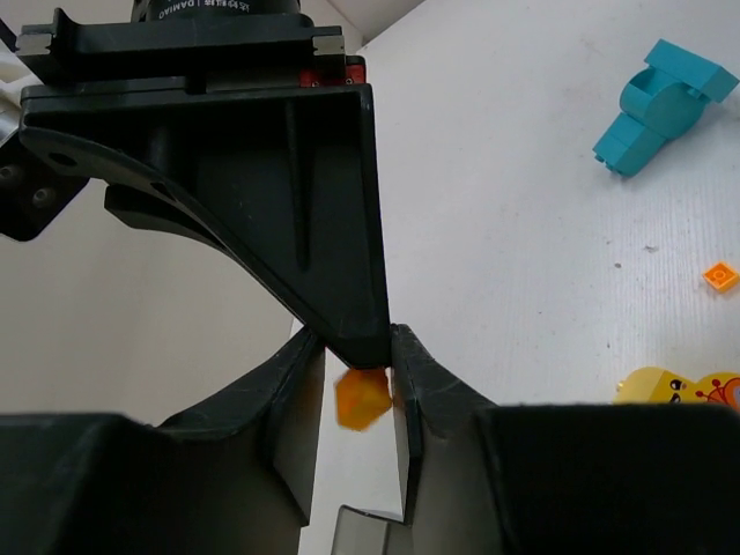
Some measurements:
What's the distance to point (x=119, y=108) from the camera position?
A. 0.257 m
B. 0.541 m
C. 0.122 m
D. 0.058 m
C.
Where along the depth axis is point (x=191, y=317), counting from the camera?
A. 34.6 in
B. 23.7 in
B.
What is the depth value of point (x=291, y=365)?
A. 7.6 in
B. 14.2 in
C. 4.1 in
C.
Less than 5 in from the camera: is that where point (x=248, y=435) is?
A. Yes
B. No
A.
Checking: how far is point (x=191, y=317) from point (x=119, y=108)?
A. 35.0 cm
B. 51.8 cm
B.
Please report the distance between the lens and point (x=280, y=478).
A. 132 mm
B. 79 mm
B.
